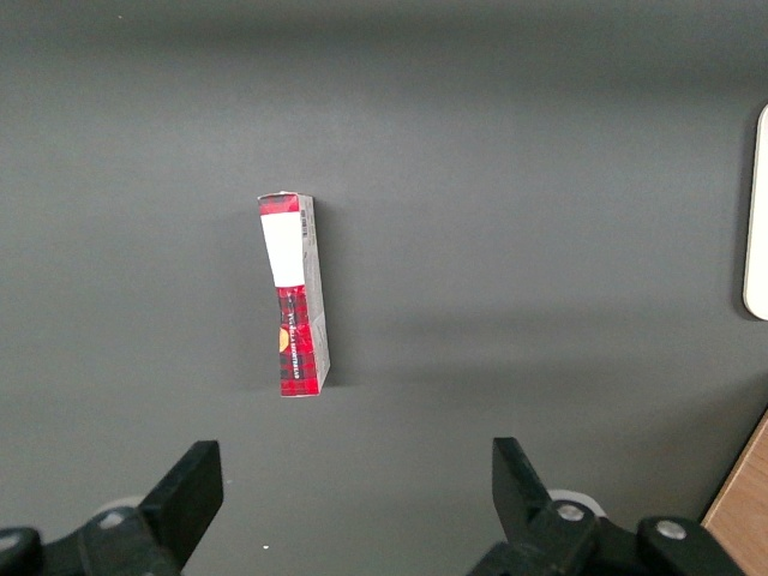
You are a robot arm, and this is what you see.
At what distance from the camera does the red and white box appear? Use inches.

about 17.3 inches

